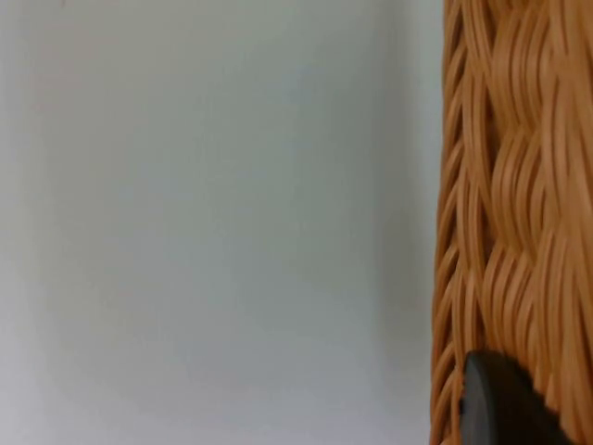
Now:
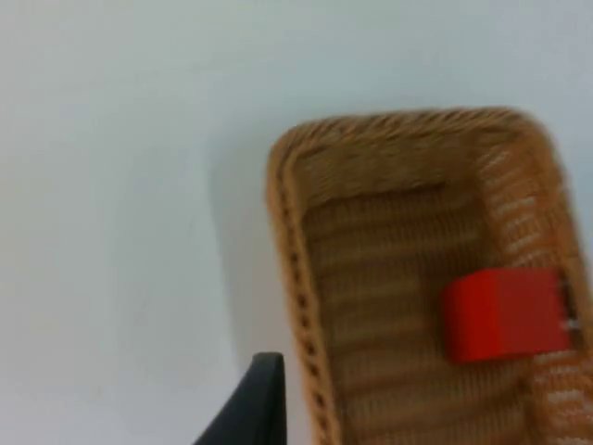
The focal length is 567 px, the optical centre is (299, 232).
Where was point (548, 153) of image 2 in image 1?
out of view
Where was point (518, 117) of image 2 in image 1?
out of view
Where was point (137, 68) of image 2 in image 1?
out of view
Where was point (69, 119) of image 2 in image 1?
out of view
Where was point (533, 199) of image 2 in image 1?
out of view
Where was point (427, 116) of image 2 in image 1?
out of view
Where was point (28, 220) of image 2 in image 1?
out of view
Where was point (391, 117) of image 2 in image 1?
out of view
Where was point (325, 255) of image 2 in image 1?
out of view
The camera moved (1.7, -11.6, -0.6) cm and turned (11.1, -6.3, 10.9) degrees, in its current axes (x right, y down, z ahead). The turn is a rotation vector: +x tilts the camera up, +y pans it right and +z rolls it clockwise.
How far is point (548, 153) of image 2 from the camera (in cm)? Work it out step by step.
Same point in image 1: out of view, so can't triangulate
Depth ≈ 37.0 cm
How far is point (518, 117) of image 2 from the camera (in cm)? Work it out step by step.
Same point in image 1: out of view, so can't triangulate
Depth ≈ 37.0 cm
